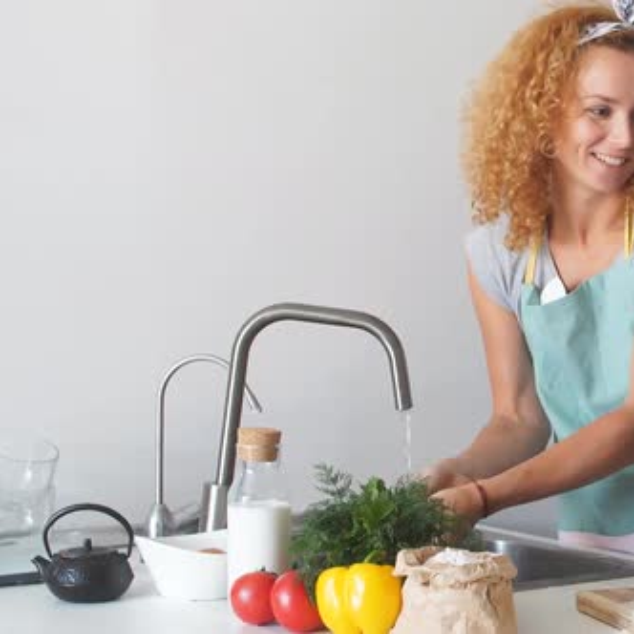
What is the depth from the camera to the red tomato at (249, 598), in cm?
157.2
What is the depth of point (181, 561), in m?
1.702
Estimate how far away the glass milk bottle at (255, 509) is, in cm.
166.8
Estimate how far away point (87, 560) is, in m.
1.682
